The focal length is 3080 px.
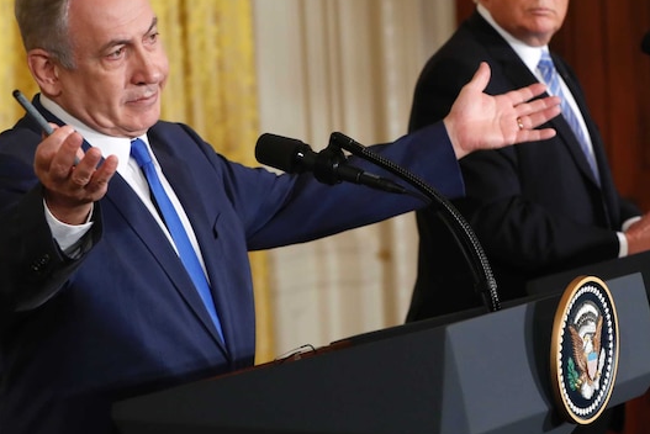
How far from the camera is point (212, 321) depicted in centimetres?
464

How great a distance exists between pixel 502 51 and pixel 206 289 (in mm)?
2915

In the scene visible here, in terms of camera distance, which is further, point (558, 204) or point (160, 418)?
point (558, 204)

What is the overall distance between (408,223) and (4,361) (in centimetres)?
932

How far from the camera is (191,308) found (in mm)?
4558

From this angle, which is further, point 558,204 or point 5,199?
point 558,204

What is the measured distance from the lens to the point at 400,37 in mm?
13613

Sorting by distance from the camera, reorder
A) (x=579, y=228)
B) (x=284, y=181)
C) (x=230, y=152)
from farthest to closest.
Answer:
1. (x=230, y=152)
2. (x=579, y=228)
3. (x=284, y=181)

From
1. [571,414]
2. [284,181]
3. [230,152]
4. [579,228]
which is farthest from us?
[230,152]

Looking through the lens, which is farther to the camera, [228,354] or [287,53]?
[287,53]

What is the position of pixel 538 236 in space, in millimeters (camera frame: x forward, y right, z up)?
(6996, 486, -44)

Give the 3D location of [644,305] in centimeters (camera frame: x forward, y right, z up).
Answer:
(459, 48, -13)

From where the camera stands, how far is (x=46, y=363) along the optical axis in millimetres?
4423

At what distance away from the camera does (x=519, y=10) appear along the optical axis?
7541mm

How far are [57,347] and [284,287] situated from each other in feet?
27.8

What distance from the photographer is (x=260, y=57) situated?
42.2 ft

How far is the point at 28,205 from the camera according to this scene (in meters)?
3.89

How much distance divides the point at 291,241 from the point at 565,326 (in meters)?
1.34

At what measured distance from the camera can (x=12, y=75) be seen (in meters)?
9.97

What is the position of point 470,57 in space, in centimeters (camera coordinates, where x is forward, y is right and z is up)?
(739, 35, 38)

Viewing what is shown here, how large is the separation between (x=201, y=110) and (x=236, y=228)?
6.85 metres

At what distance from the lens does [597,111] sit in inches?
532

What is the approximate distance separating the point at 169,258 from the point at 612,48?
29.6ft
